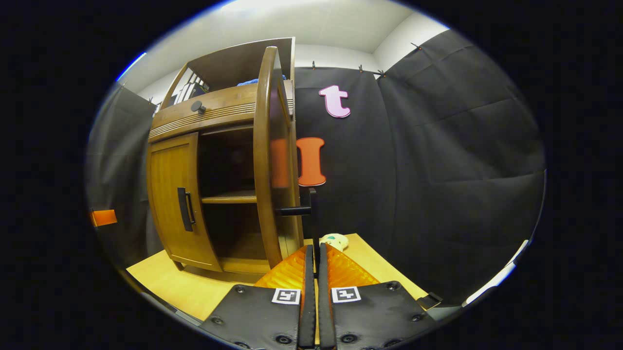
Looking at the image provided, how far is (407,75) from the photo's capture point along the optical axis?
0.72 m

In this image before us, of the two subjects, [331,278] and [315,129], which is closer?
[331,278]

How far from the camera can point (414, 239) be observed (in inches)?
29.33

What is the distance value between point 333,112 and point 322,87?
0.888 feet

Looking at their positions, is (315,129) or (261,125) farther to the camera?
(315,129)

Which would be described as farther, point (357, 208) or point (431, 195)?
point (357, 208)

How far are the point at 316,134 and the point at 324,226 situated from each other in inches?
27.92

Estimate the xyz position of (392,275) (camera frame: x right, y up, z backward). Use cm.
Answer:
(29.8, -41.2, -41.8)

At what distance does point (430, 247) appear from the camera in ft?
2.01

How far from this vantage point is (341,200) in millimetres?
1007

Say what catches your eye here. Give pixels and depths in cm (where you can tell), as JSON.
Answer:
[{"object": "desk", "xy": [185, 291]}, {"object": "door handle", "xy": [302, 206]}, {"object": "small plush toy", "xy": [334, 240], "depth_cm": 75.1}]

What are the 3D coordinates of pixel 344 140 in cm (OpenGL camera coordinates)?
(21.5, 29.2, -99.9)

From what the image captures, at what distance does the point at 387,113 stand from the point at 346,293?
125.6cm

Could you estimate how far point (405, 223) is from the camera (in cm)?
84.2

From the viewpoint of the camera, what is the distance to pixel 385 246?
0.95 m

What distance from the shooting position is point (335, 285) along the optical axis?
6.9 centimetres

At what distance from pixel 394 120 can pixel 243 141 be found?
997 mm

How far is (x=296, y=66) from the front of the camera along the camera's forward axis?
1.03m
